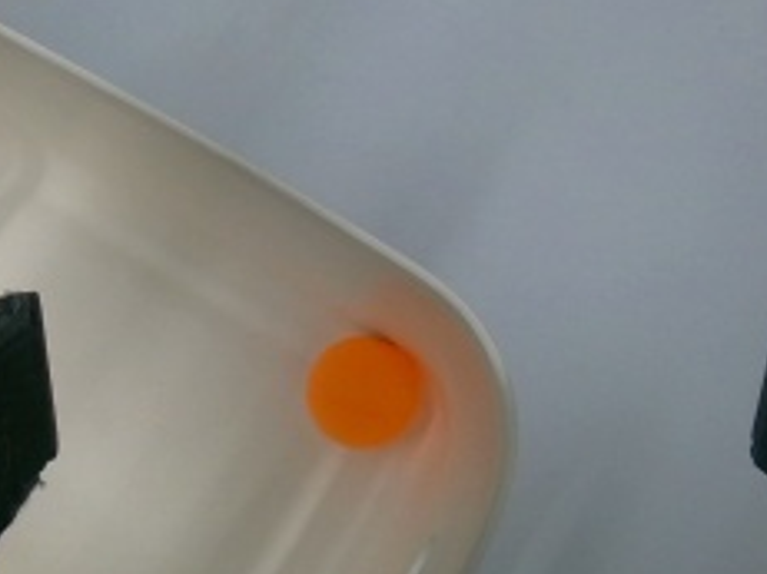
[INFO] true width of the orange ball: 0.043 meters.
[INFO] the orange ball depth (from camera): 0.274 meters.
